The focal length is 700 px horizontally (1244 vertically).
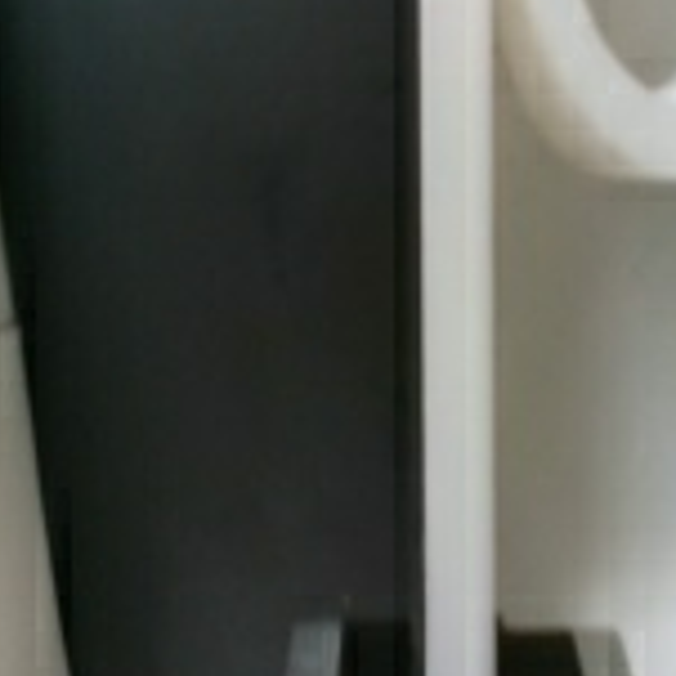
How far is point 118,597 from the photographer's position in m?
0.136

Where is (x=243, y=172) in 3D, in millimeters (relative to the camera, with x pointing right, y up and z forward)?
(-16, 16, 126)

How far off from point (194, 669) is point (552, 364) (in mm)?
78

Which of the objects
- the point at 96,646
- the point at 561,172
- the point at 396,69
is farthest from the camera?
the point at 96,646

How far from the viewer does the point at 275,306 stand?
0.126 metres

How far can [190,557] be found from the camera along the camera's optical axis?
132mm

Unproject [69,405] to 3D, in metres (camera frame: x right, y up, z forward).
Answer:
(-0.049, -0.007, 0.136)

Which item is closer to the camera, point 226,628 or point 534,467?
point 534,467

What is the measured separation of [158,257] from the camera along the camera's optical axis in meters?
0.130

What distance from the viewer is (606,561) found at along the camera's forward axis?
0.281ft

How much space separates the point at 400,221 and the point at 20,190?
0.232ft

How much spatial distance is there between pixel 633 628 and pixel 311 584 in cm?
5.8

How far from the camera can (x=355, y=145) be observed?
0.120 metres

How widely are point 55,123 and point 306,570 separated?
0.211ft

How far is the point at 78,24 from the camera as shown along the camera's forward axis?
13.1 cm

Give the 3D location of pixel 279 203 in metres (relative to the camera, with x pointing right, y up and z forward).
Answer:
(-0.010, 0.013, 0.124)

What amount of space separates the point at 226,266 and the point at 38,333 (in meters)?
0.037

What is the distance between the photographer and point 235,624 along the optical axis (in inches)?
5.16

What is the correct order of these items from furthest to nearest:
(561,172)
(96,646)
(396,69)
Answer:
1. (96,646)
2. (396,69)
3. (561,172)

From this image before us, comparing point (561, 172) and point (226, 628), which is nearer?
point (561, 172)

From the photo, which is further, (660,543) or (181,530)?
(181,530)

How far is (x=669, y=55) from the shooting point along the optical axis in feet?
0.257

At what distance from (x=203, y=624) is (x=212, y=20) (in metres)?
0.061
